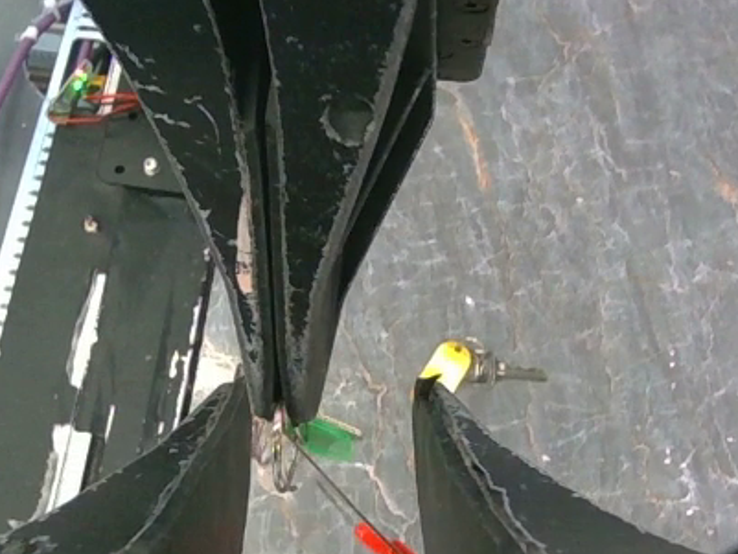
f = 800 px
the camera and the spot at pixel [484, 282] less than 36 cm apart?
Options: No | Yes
No

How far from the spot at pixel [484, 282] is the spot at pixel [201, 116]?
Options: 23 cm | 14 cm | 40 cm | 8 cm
40 cm

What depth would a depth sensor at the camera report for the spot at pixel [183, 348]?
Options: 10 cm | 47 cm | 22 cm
47 cm

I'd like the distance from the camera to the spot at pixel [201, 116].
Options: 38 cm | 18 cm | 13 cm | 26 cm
13 cm

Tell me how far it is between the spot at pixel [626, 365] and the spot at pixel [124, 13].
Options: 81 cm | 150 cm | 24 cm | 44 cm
44 cm

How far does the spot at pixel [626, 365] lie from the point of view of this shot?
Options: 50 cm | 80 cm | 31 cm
50 cm

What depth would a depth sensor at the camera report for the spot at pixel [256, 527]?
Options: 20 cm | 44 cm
44 cm

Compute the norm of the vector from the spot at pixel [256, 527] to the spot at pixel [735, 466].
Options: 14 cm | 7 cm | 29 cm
29 cm

